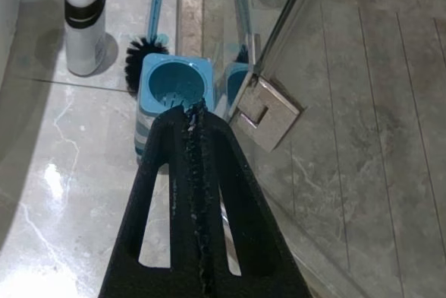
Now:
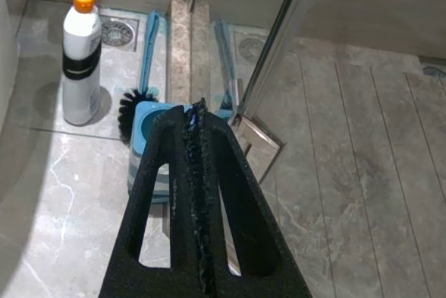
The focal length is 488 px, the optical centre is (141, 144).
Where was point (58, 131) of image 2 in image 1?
[62, 83]
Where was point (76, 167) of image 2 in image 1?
[81, 121]
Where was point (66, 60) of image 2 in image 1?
[68, 7]
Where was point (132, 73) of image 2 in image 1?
[140, 18]
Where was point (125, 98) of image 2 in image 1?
[132, 47]
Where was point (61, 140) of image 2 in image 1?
[65, 92]
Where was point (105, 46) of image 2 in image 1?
out of view
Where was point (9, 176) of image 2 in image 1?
[11, 131]
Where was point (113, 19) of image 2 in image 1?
out of view
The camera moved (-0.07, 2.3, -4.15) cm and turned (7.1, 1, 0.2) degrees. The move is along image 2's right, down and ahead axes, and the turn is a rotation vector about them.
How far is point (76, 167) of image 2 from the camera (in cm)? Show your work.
In image 1: (81, 121)
Lens distortion: small
Corrected for the turn = (81, 121) rotated by (-7.1, -1, -0.2) degrees = (72, 182)
Shift in y = 182 − 167 = 15 px
Pixels from centre = 182 − 144 = 38 px
Depth = (focal length × move down − pixels from centre × move ahead) / shift = (488 × 2.3 − 38 × (-4.15)) / 15 = (1122.4 − (-157.7)) / 15 = 1280.1 / 15 = 85.3 cm
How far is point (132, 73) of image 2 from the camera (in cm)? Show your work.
In image 1: (140, 18)
Lens distortion: small
Corrected for the turn = (140, 18) rotated by (-7.1, -1, -0.2) degrees = (131, 81)
Shift in y = 81 − 73 = 8 px, too small to triangulate
Depth by eye ≈ 99.5 cm
